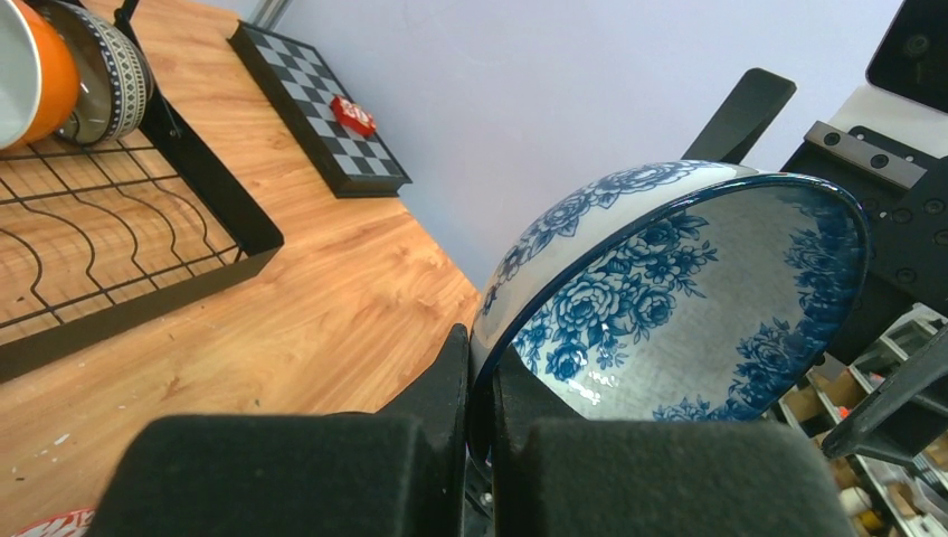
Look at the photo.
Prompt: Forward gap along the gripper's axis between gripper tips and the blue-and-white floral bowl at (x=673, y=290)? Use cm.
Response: Approximately 2.0 cm.

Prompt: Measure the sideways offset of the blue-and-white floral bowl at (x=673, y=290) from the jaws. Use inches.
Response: Approximately 2.6 in right.

